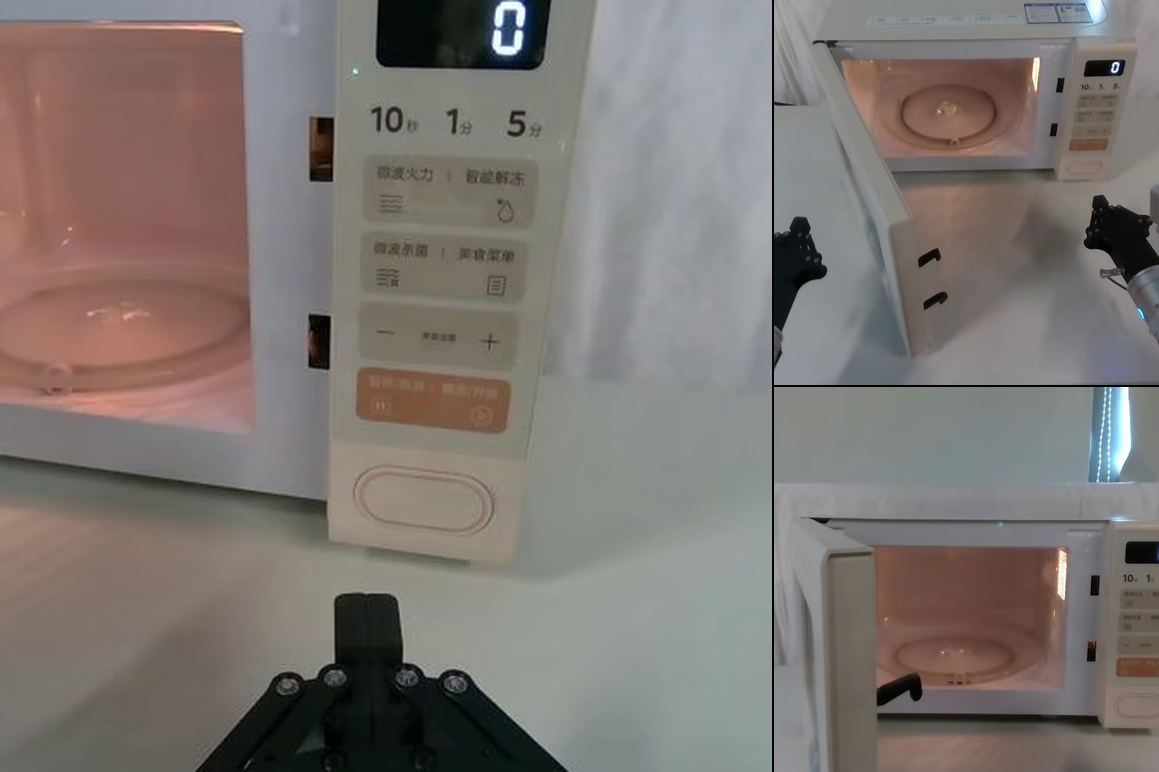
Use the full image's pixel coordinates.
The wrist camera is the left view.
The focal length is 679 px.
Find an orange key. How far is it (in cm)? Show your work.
Location: (433, 400)
Endpoints: (357, 393), (508, 407)
Size in pixels = √((508 - 357)² + (407 - 393)²) = 152 px
Actual size ≈ 5.7 cm
Depth = focal length · actual size / size in pixels = 679 · 5.7 / 152 = 25.5 cm
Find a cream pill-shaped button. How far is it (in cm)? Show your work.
Location: (422, 500)
Endpoints: (354, 491), (494, 508)
Size in pixels = √((494 - 354)² + (508 - 491)²) = 141 px
Actual size ≈ 5.7 cm
Depth = focal length · actual size / size in pixels = 679 · 5.7 / 141 = 27.4 cm
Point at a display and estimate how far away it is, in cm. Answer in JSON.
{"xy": [459, 30], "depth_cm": 20.6}
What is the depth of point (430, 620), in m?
0.274
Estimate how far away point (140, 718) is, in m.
0.230
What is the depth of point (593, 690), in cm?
24.5
